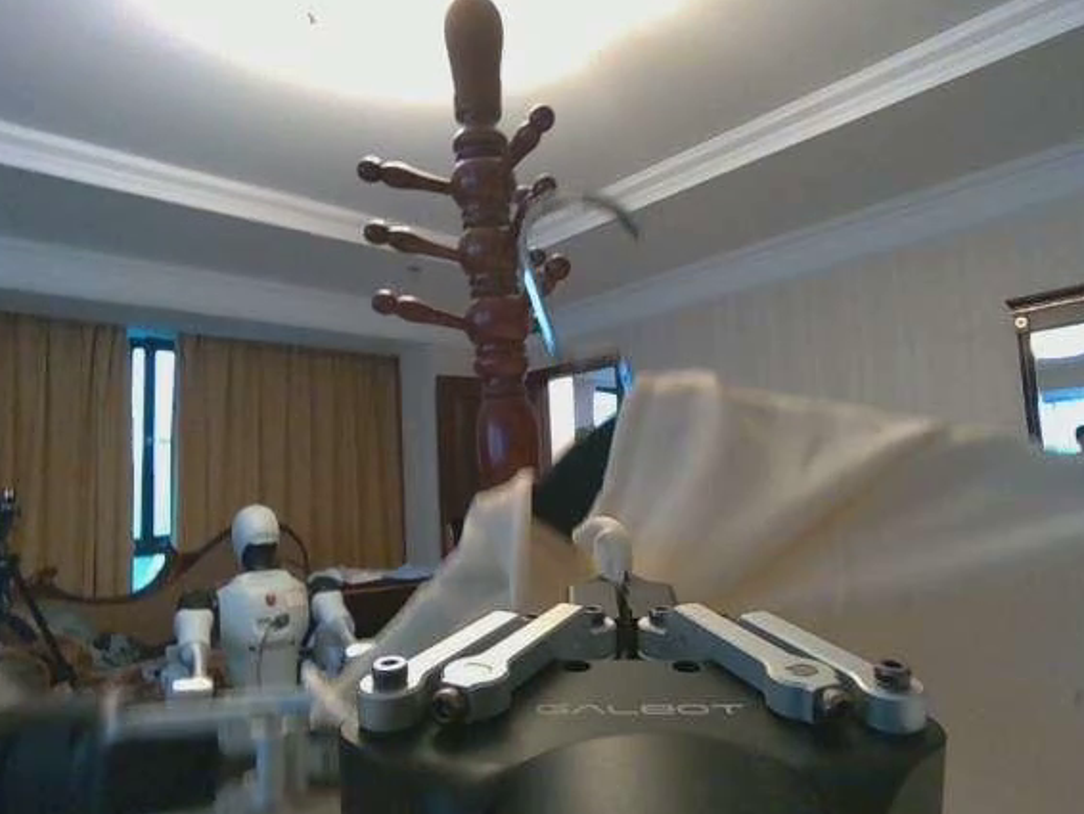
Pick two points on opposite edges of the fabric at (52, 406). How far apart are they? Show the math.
Physical span ≈ 130.2 cm
Edges: (52, 320), (52, 565)
Apparent span = 565 - 320 = 245 px
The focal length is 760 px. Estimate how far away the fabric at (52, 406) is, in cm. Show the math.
Distance from the camera = focal length × physical span / apparent span = 760 × 130.2 / 245 = 403.9 cm
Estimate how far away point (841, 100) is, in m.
2.819
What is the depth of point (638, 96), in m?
2.803
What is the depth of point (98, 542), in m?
3.991
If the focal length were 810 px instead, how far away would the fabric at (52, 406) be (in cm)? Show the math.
Distance from the camera = focal length × physical span / apparent span = 810 × 130.2 / 245 = 430.5 cm
